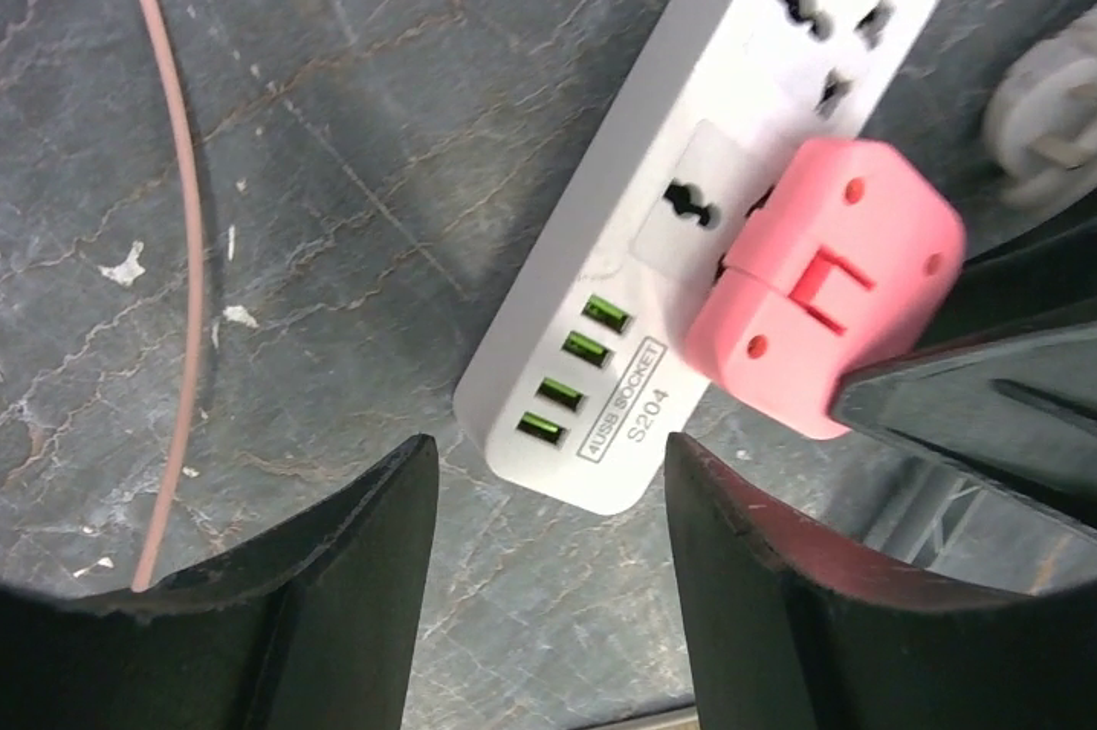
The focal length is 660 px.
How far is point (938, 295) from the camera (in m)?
0.16
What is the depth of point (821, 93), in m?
0.15
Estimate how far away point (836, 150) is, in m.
0.14
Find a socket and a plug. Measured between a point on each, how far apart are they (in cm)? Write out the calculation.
Socket: at (711, 121), depth ≈ 14.8 cm
Plug: at (845, 255), depth ≈ 14.8 cm
Offset across the image ≈ 4.3 cm
Depth offset = 14.8 − 14.8 = 0.0 cm
Straight-line distance = √(offset across the image² + depth offset²) = √(4.3² + 0.0²) = 4.3 cm
